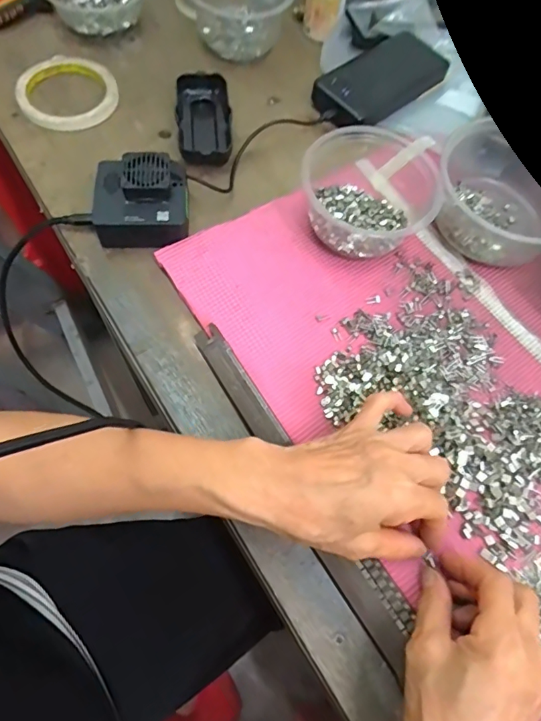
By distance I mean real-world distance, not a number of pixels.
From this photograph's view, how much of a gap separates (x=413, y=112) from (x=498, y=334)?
0.901 feet

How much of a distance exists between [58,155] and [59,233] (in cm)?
9.1

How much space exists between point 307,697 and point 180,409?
76.8 cm

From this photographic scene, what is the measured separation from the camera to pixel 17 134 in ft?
1.485

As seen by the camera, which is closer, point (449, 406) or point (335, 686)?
point (335, 686)

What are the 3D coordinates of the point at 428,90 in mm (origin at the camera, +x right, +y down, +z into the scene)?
(177, -303, 522)

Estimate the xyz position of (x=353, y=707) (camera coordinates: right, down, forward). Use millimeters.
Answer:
(53, 219, 294)

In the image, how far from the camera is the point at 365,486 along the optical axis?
270mm

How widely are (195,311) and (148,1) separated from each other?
1.334 feet

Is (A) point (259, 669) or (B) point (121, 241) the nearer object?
(B) point (121, 241)

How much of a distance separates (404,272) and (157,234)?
220mm

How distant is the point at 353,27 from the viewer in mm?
546

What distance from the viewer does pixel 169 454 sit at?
28.8 cm

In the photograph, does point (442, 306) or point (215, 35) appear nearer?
point (442, 306)

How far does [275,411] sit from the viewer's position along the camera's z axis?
0.360 m

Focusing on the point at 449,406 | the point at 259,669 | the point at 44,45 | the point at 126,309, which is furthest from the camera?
the point at 259,669

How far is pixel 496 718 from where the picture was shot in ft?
0.757

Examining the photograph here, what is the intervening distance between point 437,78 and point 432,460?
45.5 centimetres

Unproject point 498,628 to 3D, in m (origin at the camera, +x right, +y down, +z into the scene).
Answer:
(0.122, 0.143, 0.249)

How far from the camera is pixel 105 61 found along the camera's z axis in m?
0.506

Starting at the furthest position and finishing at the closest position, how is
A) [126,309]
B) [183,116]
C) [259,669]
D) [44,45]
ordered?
[259,669]
[44,45]
[183,116]
[126,309]

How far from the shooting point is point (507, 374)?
38.6 centimetres

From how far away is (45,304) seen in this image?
36.65 inches
